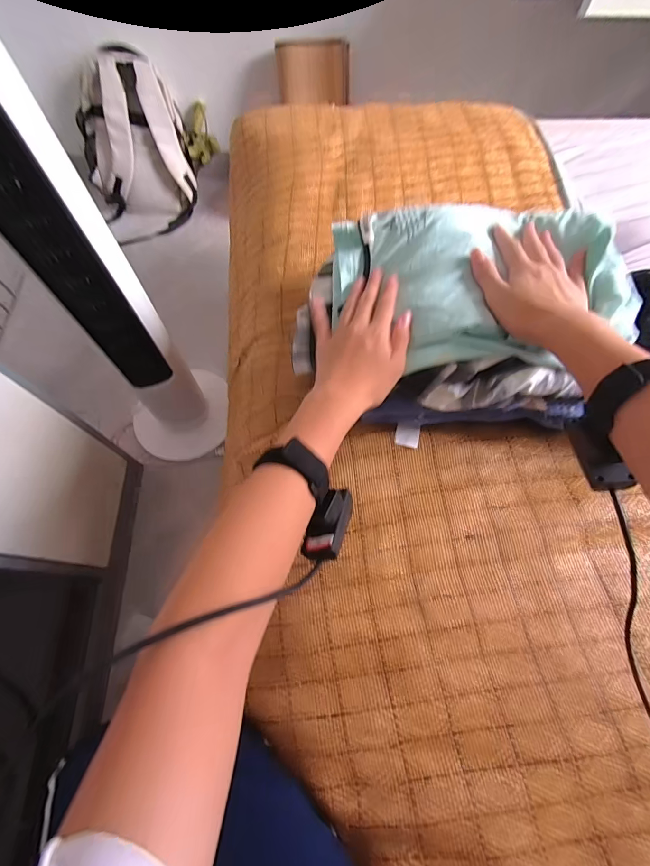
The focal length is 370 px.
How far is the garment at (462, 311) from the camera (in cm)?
41.3
